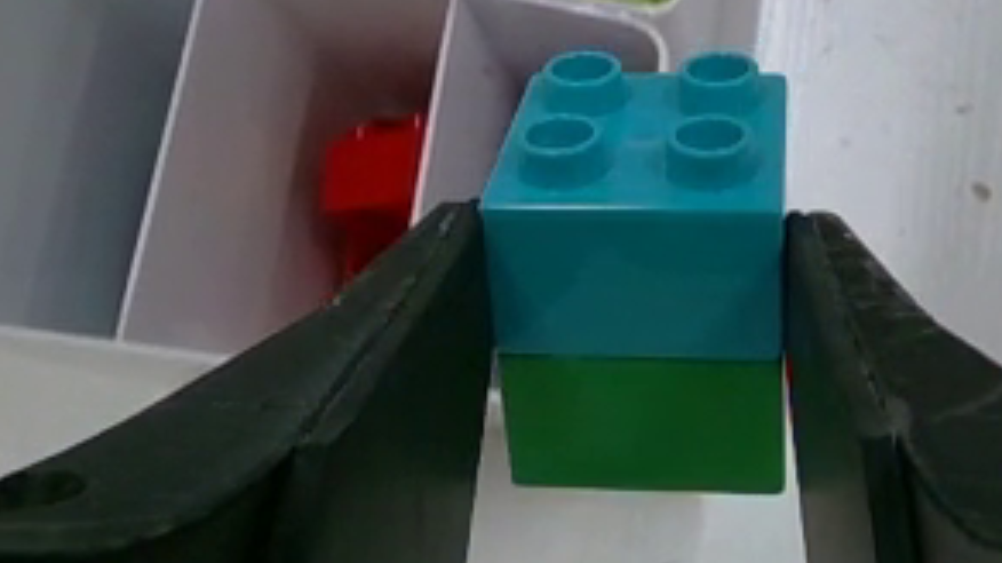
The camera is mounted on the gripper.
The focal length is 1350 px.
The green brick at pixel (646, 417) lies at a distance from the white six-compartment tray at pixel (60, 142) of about 227 mm.
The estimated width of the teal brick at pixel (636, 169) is 31 mm.
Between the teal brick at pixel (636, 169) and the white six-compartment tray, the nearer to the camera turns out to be the teal brick.
